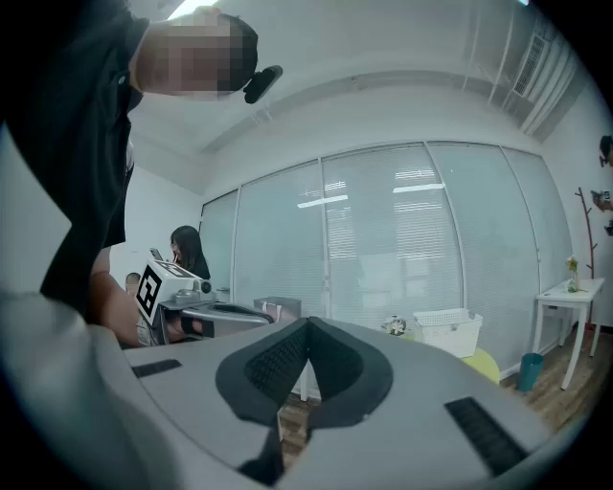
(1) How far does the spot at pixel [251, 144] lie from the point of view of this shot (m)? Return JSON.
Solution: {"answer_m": 1.87}
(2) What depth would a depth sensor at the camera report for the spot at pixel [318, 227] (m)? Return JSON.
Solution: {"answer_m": 1.26}
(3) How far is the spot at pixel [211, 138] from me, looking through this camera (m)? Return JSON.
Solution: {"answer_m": 1.79}
